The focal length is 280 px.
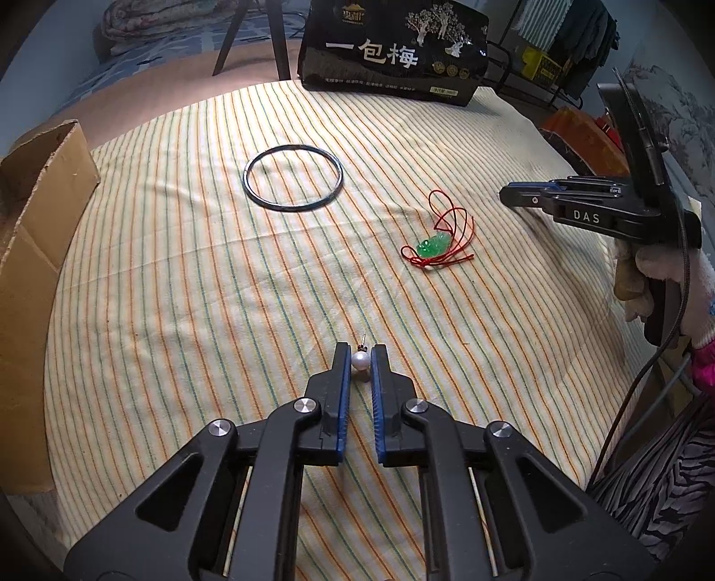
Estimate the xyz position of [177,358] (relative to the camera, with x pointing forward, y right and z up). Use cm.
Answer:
(10.9, -8.7, -3.7)

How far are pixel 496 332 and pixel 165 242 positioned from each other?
20.7cm

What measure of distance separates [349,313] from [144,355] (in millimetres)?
111

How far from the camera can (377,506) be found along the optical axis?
96 mm

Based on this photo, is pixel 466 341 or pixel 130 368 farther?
pixel 466 341

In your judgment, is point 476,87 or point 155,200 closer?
point 155,200

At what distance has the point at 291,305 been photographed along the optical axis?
134 mm

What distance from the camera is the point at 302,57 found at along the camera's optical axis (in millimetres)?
223

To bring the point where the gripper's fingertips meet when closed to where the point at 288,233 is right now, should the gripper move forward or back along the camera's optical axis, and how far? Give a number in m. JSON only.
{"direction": "forward", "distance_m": 0.023}

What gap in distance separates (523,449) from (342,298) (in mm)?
109

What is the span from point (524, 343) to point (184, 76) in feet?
1.660

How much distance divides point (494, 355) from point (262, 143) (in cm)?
22.2

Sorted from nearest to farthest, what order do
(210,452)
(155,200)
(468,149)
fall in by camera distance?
(210,452) < (155,200) < (468,149)

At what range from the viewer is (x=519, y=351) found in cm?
14.8

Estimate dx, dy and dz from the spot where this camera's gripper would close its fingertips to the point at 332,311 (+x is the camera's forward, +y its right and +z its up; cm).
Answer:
(0.7, -1.3, 2.0)

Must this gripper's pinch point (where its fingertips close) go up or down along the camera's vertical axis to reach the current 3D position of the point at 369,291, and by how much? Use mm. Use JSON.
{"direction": "up", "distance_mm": 29}

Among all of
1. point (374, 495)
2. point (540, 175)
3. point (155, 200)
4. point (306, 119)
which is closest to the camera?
point (374, 495)

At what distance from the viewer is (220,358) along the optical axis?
0.114 meters

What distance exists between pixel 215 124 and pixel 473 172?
240mm

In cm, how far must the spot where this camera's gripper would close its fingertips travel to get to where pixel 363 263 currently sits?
5.1

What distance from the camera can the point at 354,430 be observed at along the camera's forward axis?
0.368ft

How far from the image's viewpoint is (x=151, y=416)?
0.093 metres

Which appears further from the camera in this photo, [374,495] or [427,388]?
[427,388]

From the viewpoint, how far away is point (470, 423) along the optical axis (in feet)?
0.402

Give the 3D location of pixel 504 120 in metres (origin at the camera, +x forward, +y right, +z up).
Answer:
(0.325, 0.224, 0.247)

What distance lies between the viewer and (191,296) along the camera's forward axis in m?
0.124

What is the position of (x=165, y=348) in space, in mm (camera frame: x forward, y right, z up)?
(109, -96, -33)
